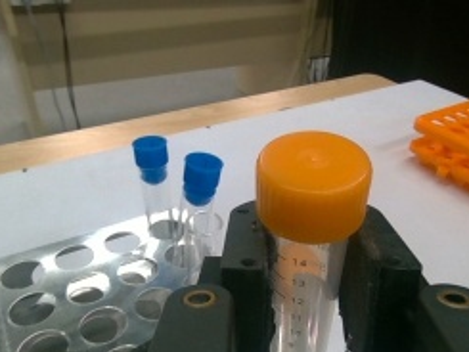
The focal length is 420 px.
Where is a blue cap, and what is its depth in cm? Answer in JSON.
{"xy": [203, 165], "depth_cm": 17.4}
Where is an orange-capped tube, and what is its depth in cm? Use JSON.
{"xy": [312, 167], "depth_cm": 8.6}
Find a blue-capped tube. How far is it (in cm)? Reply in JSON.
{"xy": [150, 146], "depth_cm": 19.0}
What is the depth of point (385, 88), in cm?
63.2
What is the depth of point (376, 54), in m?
1.439
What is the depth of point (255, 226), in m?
0.097
